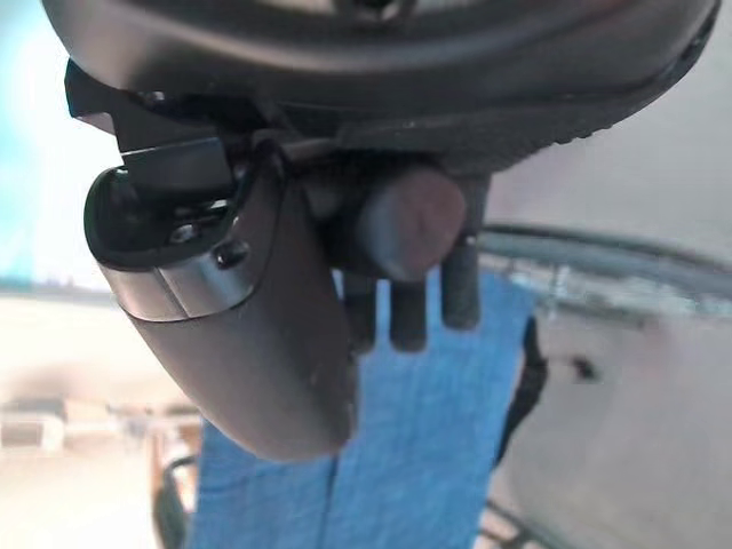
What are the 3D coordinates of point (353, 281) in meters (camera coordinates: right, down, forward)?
(-0.003, -0.002, 0.125)

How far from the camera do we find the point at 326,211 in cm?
7.9

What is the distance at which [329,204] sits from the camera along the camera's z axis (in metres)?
0.078

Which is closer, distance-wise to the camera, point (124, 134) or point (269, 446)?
point (124, 134)

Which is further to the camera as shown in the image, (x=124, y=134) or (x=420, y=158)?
(x=420, y=158)

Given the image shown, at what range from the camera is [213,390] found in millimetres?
71

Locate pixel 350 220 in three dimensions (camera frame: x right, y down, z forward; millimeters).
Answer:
(-3, -15, 77)

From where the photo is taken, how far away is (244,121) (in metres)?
0.056

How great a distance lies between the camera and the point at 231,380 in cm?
6.9

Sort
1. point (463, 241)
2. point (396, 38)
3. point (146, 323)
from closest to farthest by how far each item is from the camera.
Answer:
point (396, 38) < point (146, 323) < point (463, 241)

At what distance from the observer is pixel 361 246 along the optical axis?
0.078 meters

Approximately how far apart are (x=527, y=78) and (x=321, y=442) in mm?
86

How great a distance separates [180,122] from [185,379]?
0.155 feet

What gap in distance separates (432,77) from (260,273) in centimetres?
3.8

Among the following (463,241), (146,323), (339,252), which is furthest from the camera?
(463,241)

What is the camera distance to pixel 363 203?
0.244 feet

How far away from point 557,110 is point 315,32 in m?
0.035

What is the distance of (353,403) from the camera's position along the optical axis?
0.302 ft

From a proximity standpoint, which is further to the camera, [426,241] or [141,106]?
[426,241]

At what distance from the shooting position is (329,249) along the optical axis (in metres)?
0.085

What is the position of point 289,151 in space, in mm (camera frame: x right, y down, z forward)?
(-14, -26, 67)
